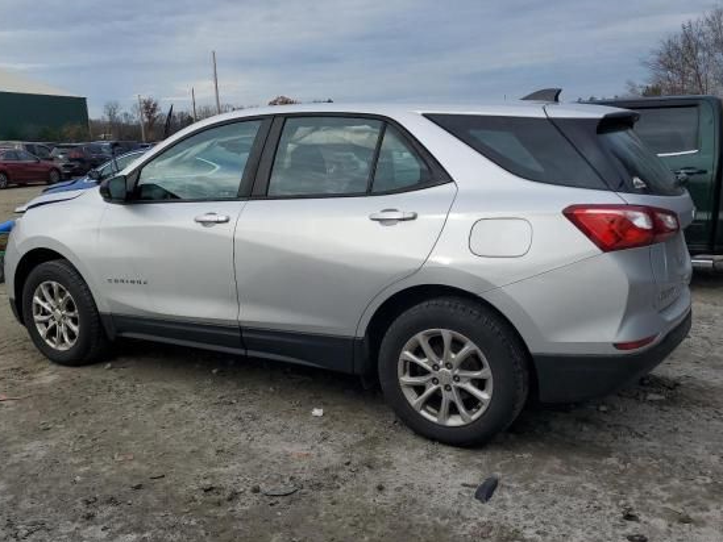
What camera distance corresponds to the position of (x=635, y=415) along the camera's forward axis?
4.12 meters

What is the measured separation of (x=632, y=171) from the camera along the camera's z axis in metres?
3.55

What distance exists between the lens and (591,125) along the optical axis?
3.54 metres

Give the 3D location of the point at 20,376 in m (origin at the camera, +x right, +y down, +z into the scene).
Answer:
(-2.28, 0.71, 4.97)

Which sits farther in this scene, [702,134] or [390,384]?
[702,134]

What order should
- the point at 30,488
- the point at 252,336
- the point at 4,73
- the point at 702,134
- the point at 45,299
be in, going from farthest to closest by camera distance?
the point at 4,73, the point at 702,134, the point at 45,299, the point at 252,336, the point at 30,488

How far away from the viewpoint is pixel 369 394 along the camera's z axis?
4547 mm

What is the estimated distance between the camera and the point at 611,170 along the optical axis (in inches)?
135

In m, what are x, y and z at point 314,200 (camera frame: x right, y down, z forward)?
(-0.26, -0.38, 3.99)

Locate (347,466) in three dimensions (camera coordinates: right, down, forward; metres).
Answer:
(-0.07, 0.95, 3.60)

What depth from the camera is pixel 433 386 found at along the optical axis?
368 centimetres

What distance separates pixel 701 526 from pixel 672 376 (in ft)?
6.15

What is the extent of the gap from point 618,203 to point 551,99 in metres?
1.23

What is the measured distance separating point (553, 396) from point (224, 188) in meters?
2.20

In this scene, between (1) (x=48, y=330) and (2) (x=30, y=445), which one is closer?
(2) (x=30, y=445)

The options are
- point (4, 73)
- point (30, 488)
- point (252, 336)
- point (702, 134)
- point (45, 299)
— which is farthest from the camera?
point (4, 73)

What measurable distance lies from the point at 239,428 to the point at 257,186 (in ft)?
4.45

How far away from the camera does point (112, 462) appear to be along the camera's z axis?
3.68m

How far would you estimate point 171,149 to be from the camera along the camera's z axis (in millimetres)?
4619

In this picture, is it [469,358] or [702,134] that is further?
[702,134]

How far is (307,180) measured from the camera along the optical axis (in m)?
4.09

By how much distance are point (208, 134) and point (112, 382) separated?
1728mm

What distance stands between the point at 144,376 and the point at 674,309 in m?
3.29
